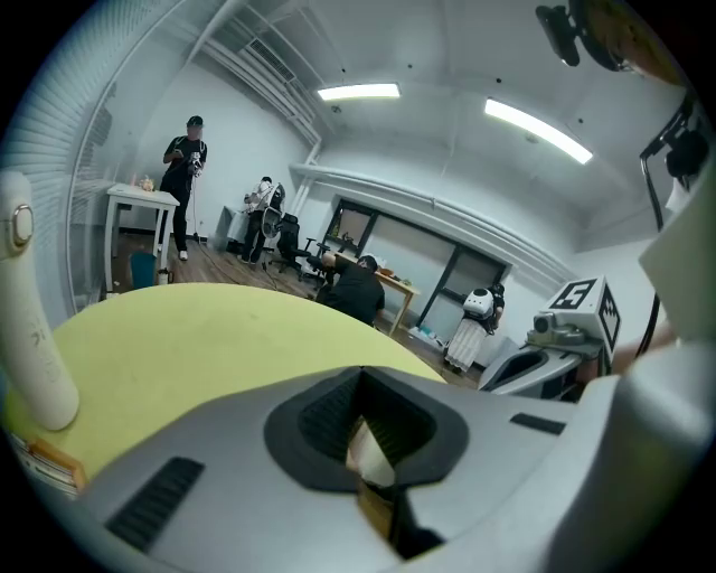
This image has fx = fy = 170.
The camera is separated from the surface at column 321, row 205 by 3.2 metres.
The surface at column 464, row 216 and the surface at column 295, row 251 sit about 2.7 metres from each other.
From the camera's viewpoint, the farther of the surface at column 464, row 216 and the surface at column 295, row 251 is the surface at column 295, row 251.
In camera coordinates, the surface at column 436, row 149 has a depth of 2.3 metres.
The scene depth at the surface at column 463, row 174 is 2.2 metres.
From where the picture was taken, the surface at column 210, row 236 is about 2.2 metres away.
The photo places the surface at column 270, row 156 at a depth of 2.4 metres.
